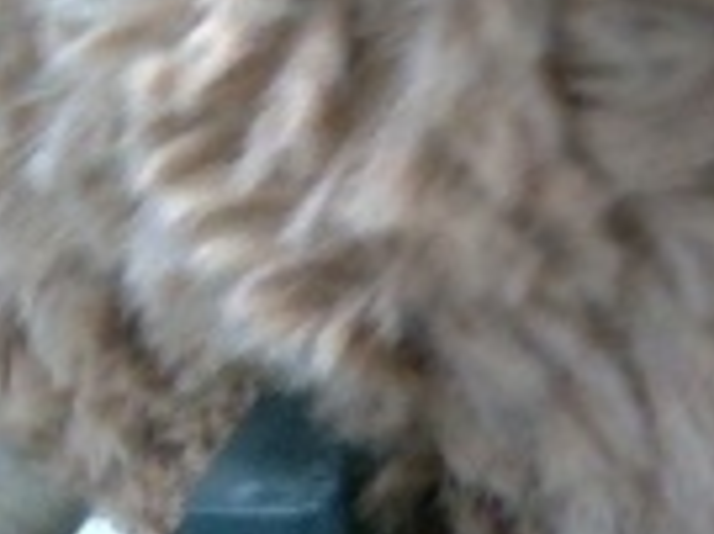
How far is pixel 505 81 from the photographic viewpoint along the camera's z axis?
2.73 inches

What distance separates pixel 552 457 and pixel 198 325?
0.028m

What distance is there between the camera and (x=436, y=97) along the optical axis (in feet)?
0.234

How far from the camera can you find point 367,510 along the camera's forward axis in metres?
0.080

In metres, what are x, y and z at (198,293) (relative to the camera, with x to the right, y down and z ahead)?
(-0.010, 0.002, 0.084)

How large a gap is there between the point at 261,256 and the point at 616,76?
0.026 m

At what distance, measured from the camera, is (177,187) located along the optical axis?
8.0 cm

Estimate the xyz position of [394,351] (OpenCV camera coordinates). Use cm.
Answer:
(0.3, 0.6, 7.6)

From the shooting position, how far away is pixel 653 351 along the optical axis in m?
0.069

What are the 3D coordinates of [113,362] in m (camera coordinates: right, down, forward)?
(-0.018, 0.008, 0.096)

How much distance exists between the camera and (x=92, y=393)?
0.097 metres

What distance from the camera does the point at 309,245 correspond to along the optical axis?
3.01 inches

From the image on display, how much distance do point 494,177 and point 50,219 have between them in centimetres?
3.9

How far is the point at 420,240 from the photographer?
2.87 inches

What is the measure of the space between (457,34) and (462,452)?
0.089 ft

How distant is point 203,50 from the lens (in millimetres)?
78

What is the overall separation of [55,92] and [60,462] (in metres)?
0.031
